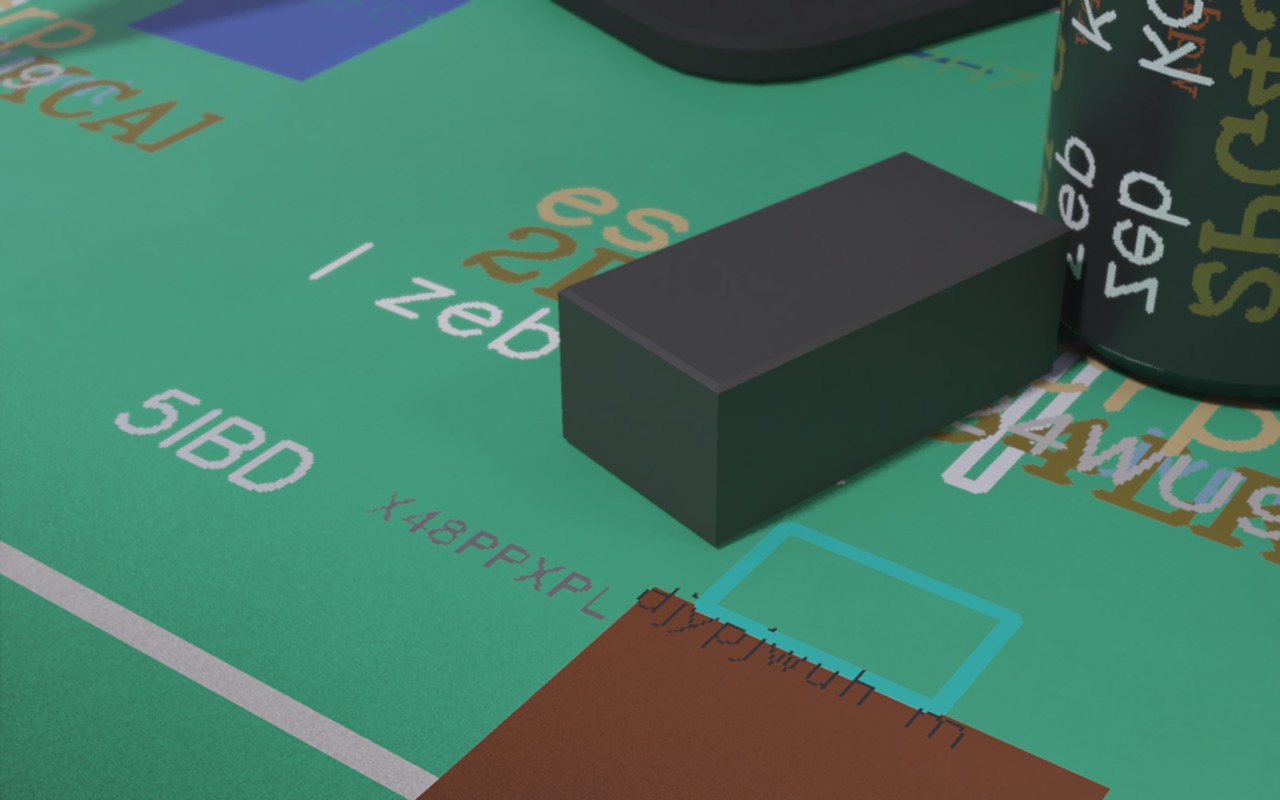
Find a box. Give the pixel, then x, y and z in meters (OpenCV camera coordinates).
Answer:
(808, 340), at (0.022, -0.008, 0.247)

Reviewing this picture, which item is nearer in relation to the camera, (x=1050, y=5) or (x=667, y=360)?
(x=667, y=360)

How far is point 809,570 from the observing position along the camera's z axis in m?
0.248

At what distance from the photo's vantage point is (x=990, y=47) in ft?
1.287

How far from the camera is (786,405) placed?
9.76 inches

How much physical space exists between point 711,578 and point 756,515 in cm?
1.2

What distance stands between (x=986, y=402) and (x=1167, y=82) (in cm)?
5.3

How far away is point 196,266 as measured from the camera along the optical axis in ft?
1.040

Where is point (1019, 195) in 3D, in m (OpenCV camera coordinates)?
(0.067, -0.036, 0.337)

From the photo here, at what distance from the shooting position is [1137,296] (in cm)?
27.4

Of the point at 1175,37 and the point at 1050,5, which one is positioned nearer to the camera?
the point at 1175,37

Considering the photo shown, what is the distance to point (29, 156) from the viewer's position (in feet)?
1.156

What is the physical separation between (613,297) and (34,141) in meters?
0.154

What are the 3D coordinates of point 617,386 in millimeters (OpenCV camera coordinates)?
(-3, -2, 256)

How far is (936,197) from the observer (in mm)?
280

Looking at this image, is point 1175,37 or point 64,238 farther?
point 64,238

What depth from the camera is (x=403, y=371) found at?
28.9cm

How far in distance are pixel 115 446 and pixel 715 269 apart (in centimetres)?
9.0
